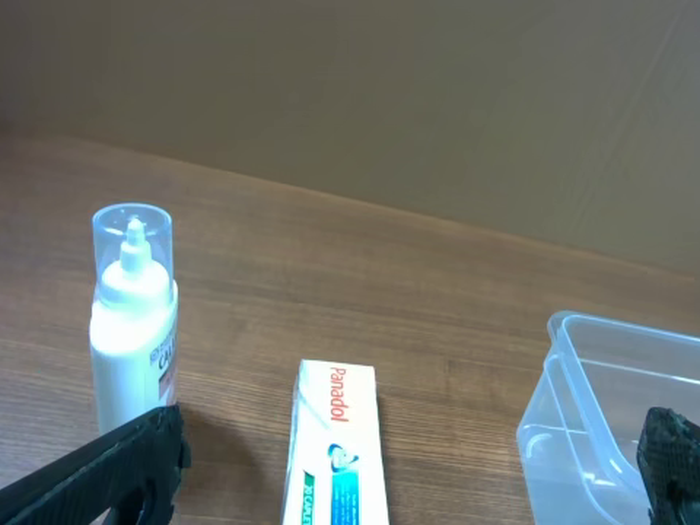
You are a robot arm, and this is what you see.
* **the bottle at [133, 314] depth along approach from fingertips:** 0.098 metres
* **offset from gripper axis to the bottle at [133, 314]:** 0.119 metres to the left, 0.034 metres down
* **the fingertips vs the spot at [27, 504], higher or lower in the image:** higher
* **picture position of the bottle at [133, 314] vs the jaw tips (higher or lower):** higher
